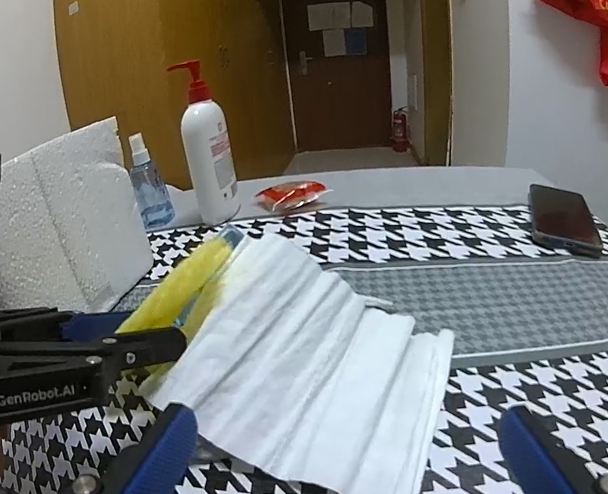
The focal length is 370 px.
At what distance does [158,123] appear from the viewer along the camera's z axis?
1397mm

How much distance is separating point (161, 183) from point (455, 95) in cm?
179.3

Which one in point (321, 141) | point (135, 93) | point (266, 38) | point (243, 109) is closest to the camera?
point (135, 93)

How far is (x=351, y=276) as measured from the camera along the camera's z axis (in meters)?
0.29

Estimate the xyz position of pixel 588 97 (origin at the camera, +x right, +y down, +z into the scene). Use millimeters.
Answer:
(1030, -626, 980)

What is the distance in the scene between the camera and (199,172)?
39.7cm

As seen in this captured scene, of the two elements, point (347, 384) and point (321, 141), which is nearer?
point (347, 384)

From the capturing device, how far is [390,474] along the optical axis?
137mm

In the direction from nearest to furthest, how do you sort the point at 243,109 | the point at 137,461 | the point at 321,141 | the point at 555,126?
the point at 137,461 → the point at 555,126 → the point at 243,109 → the point at 321,141

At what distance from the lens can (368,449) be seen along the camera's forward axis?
0.15 m

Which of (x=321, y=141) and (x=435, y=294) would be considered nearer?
(x=435, y=294)

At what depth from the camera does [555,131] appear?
1079 mm

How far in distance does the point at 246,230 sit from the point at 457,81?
178.0 cm

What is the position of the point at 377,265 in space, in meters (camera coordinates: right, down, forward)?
(0.061, 0.015, 0.300)

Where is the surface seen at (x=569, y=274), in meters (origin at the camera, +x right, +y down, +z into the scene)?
(0.223, 0.015, 0.249)

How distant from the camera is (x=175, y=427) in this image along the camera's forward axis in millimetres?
91

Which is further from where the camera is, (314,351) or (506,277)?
(506,277)

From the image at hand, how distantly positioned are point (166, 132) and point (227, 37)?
913 millimetres

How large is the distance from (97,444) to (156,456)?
14.3cm

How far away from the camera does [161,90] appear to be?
1.32m

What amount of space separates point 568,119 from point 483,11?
56.8cm

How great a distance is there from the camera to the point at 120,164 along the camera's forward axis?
312 millimetres

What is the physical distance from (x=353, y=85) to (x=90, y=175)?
3.71 m
